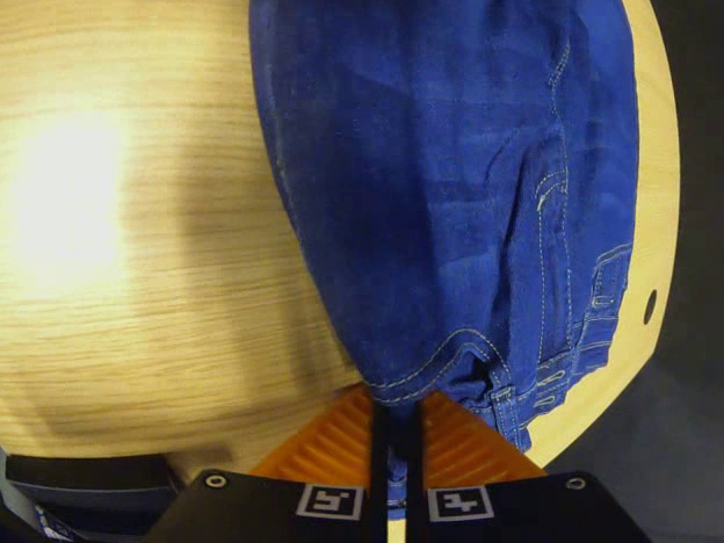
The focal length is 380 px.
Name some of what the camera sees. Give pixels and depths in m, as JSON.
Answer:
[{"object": "jeans", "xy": [448, 116], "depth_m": 0.117}]

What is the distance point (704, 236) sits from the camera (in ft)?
1.323

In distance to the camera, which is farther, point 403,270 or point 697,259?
point 697,259

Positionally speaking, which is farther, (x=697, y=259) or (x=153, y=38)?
(x=697, y=259)

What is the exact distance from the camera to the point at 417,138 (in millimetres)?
113

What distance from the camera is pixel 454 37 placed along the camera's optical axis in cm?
10.9

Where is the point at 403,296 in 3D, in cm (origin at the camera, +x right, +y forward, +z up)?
(1.4, 12.5, -1.0)

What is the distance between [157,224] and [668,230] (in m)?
0.591

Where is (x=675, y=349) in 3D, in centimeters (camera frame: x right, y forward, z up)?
(56.7, 49.0, -19.0)

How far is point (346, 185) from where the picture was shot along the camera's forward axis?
106mm

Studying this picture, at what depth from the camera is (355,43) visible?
9.3 centimetres

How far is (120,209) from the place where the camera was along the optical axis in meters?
0.082

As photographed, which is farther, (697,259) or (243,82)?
(697,259)

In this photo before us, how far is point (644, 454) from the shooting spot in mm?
447

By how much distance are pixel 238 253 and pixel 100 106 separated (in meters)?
0.063

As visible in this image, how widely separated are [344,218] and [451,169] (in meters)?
0.046

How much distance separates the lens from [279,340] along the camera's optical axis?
0.385 feet

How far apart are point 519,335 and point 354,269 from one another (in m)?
0.088
